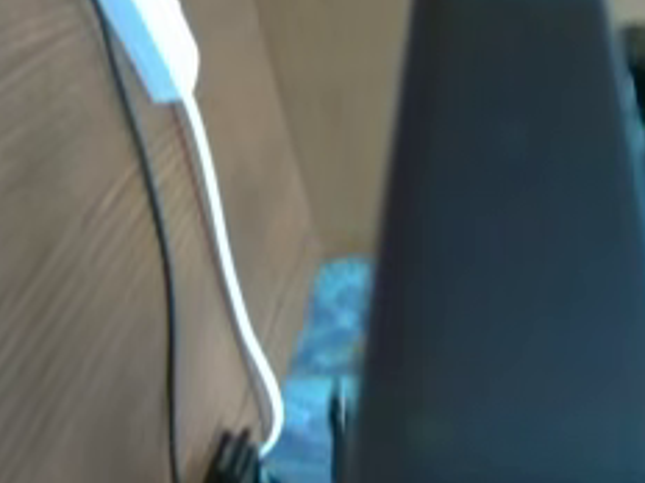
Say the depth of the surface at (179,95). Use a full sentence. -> Seen from the camera, the surface at (179,95) lies at a depth of 0.627 meters.
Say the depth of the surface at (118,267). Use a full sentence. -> Seen from the camera, the surface at (118,267) lies at a depth of 0.542 meters.
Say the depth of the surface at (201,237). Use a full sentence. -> Seen from the camera, the surface at (201,237) lies at a depth of 0.674 meters.
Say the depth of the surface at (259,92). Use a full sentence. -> Seen from the camera, the surface at (259,92) lies at a depth of 0.883 meters.
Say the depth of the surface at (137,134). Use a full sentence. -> Seen from the camera, the surface at (137,134) lies at a depth of 0.595 meters.
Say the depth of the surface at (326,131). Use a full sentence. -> Seen from the camera, the surface at (326,131) lies at a depth of 0.975 meters.
